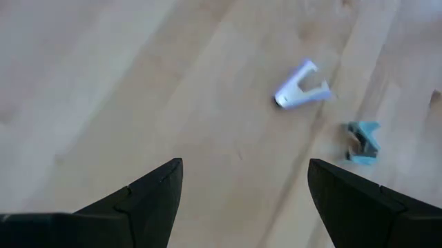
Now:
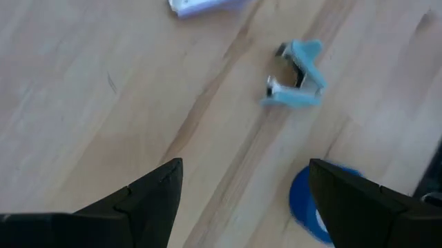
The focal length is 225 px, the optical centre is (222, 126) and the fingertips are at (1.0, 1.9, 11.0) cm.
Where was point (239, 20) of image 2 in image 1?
[315, 107]
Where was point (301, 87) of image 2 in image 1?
[365, 151]
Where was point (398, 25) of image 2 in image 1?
[417, 101]
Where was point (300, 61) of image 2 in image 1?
[364, 134]
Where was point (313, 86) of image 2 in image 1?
[372, 149]
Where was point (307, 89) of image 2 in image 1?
[370, 152]
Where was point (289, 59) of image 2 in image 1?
[356, 133]
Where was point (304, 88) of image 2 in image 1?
[367, 152]
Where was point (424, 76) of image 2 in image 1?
out of view
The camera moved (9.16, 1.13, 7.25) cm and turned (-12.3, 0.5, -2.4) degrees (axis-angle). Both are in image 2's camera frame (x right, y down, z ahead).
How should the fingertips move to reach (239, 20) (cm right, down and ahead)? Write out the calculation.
Same point in image 1: (315, 107)
Lens distortion: small
With the camera's turn undone = (315, 107) rotated by (12.3, -0.5, 2.4) degrees = (318, 61)
Shift in x = 318 - 239 = 79 px
Pixels from centre = 318 - 222 = 96 px
Depth = (focal length * move right - pixels from centre * move ahead) / shift = (225 * 9.16 - 96 * 7.25) / 79 = (2061 - 696) / 79 = 1365 / 79 = 17.3 cm
Right of the camera = (x - centre x) * depth / focal length = (239 - 222) * 17.3 / 225 = 1.3 cm
Down from the camera = (y - centre y) * depth / focal length = (20 - 126) * 17.3 / 225 = -8.2 cm
Offset = (right, down, depth) - fingertips = (1.3, -8.2, 17.3) - (1.0, 1.9, 11.0) = (0.3, -10.1, 6.3) cm
Between the fingers? no
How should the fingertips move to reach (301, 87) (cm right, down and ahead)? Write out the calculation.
Same point in image 1: (365, 151)
Lens distortion: small
With the camera's turn undone = (365, 151) rotated by (12.3, -0.5, 2.4) degrees = (362, 108)
Shift in x = 362 - 301 = 61 px
Pixels from centre = 362 - 222 = 140 px
Depth = (focal length * move right - pixels from centre * move ahead) / shift = (225 * 9.16 - 140 * 7.25) / 61 = (2061 - 1015) / 61 = 1046 / 61 = 17.1 cm
Right of the camera = (x - centre x) * depth / focal length = (301 - 222) * 17.1 / 225 = 6.0 cm
Down from the camera = (y - centre y) * depth / focal length = (87 - 126) * 17.1 / 225 = -3.0 cm
Offset = (right, down, depth) - fingertips = (6.0, -3.0, 17.1) - (1.0, 1.9, 11.0) = (5.0, -4.9, 6.1) cm
Between the fingers? no
